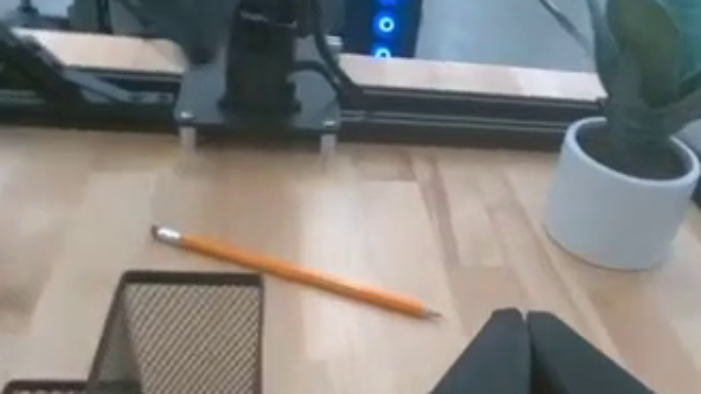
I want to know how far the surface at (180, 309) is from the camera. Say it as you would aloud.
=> Twenty-nine centimetres.
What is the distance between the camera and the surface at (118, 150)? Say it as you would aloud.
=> Fifty-five centimetres.
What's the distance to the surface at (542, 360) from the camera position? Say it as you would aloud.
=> Eight centimetres.
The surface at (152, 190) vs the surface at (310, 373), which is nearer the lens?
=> The surface at (310, 373).
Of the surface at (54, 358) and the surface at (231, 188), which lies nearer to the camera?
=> The surface at (54, 358).
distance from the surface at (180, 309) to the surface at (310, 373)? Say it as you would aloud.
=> Eleven centimetres.
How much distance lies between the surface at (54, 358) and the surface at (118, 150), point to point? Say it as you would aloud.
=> Twenty-one centimetres.
